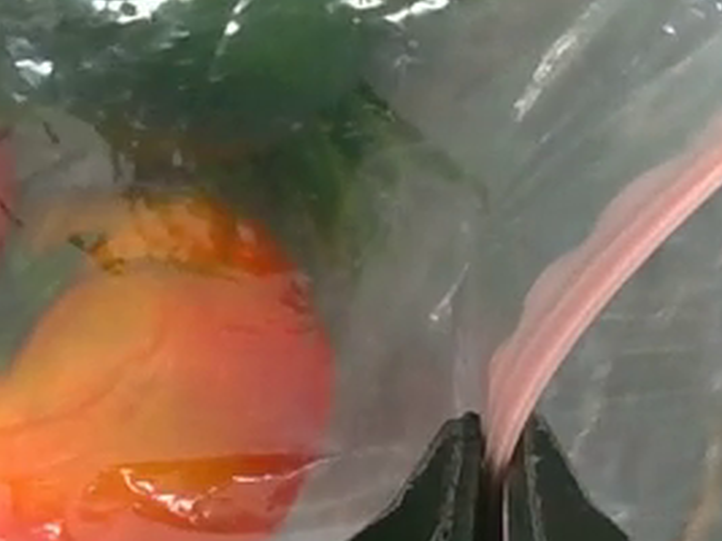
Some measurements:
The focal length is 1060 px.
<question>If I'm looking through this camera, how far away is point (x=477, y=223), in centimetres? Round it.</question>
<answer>22 centimetres</answer>
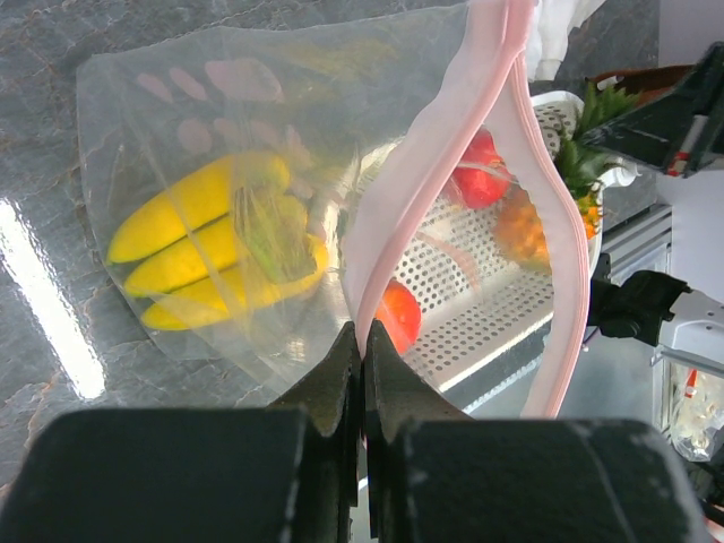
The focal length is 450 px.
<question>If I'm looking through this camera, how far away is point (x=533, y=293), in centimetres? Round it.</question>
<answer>53 centimetres</answer>
